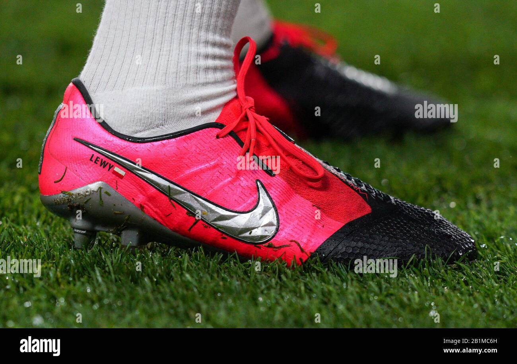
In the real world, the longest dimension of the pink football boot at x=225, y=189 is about 11 inches.
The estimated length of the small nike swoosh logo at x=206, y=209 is 6 inches.
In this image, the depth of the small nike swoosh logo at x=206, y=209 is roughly 21 inches.
